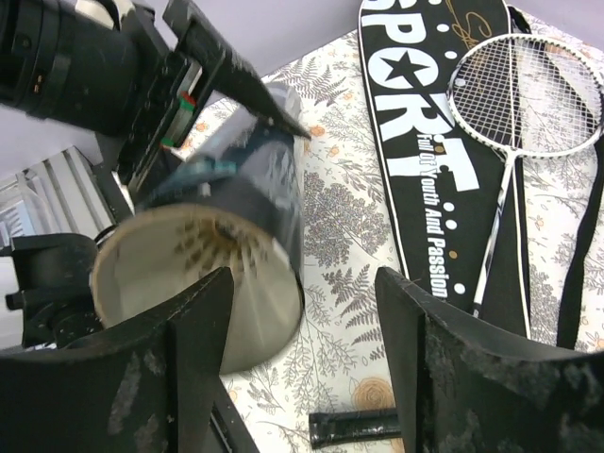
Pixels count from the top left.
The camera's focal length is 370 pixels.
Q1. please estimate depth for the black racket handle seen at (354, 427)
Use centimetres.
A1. 32.0 cm from the camera.

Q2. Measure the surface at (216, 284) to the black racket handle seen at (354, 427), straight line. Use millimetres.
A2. The distance is about 257 mm.

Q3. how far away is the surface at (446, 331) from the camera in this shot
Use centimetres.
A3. About 8.2 cm.

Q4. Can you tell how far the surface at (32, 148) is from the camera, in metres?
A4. That's 0.523 m.

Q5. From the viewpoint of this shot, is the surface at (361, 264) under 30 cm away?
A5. no

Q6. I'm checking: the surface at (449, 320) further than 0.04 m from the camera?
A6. yes

